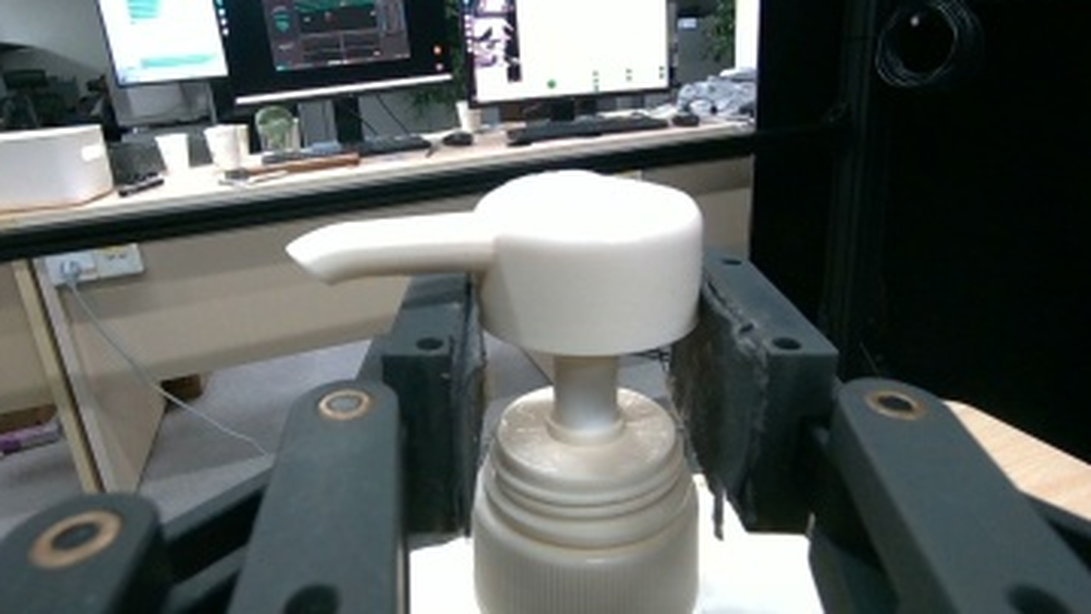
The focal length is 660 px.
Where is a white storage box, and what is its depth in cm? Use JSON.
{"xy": [31, 168], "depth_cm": 129.5}
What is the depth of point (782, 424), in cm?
7.6
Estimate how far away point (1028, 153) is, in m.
1.142
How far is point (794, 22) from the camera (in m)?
1.312
